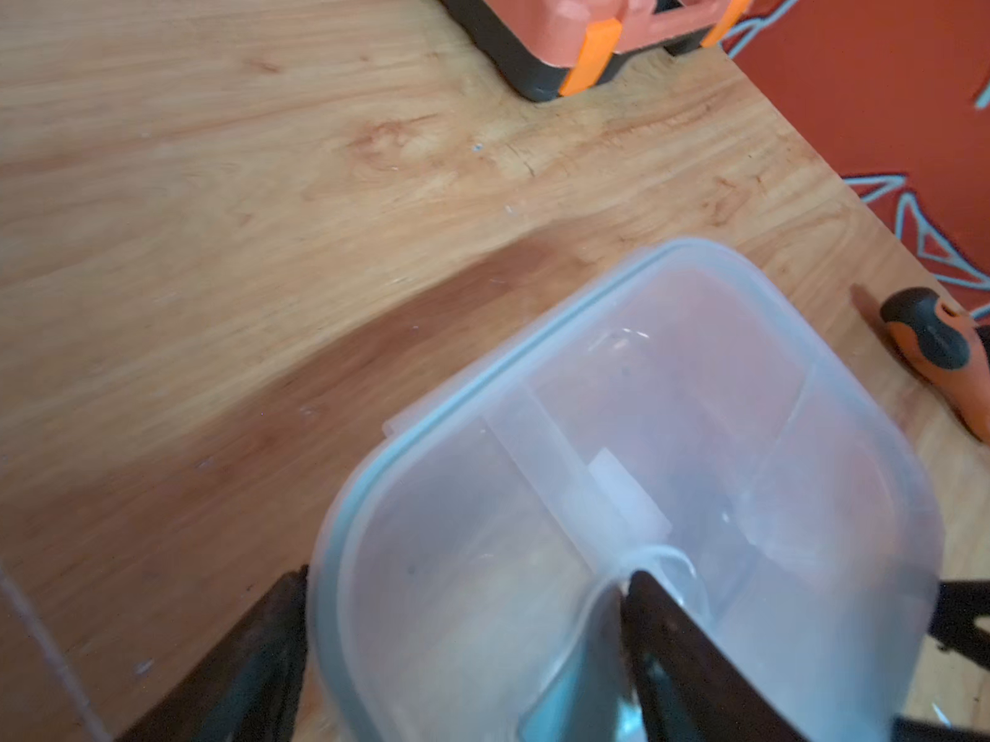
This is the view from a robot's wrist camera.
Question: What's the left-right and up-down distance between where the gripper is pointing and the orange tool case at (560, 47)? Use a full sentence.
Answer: To aim the arm at the orange tool case, jog it 54 millimeters to the right and 129 millimeters up.

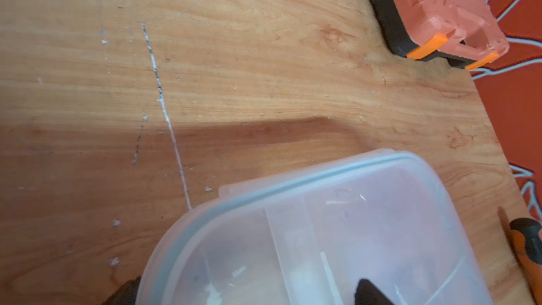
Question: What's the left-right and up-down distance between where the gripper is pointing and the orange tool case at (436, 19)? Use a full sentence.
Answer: To aim the arm at the orange tool case, jog it 224 millimeters to the right and 98 millimeters up.

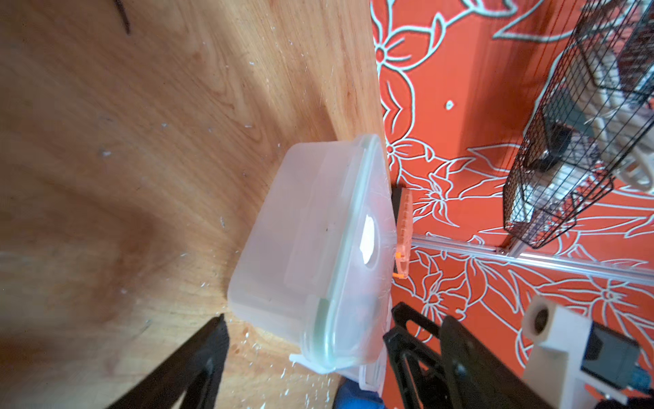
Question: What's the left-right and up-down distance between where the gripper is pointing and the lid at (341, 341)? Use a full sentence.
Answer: To aim the arm at the lid at (341, 341), jog it 5 millimeters to the right and 26 millimeters down.

